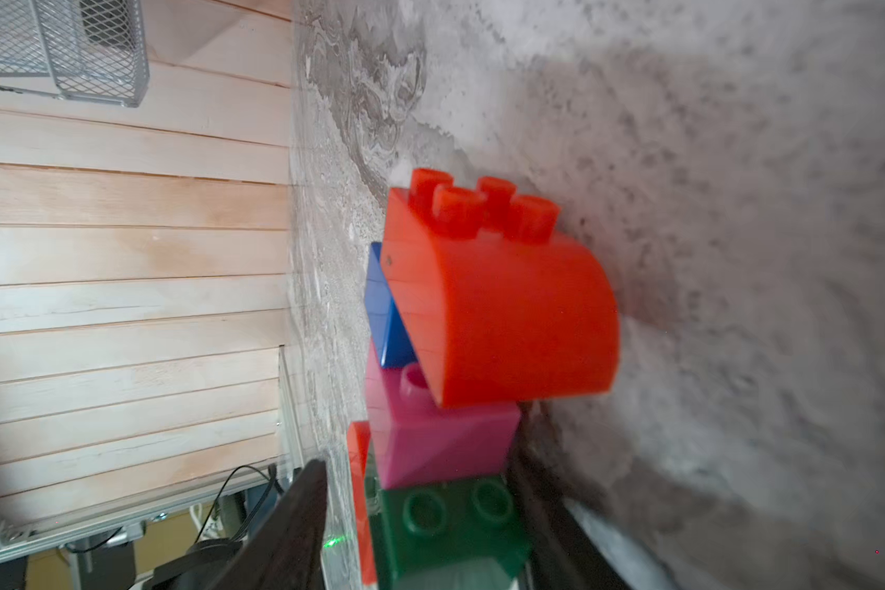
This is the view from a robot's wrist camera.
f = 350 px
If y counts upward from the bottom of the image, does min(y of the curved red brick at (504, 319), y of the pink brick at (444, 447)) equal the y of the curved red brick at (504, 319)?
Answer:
No
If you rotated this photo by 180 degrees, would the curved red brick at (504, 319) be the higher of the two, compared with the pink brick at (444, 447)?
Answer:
No
